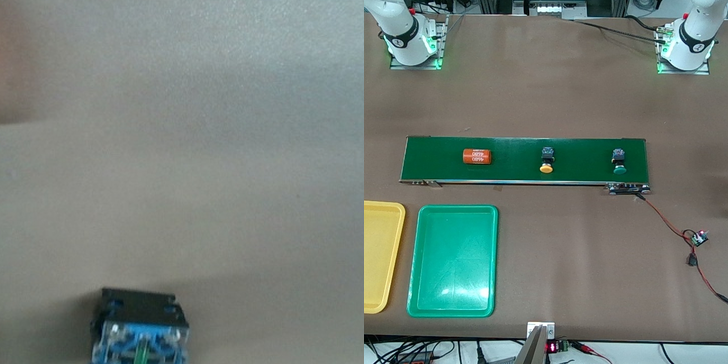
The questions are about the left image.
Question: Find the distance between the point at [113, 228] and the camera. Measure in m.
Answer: 0.174

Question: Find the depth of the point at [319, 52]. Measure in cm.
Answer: 17.5

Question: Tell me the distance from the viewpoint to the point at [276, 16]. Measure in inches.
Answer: 6.6

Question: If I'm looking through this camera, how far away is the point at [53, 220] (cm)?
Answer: 16.7

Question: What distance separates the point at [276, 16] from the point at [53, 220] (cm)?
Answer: 11.5

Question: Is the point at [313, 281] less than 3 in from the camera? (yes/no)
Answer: no

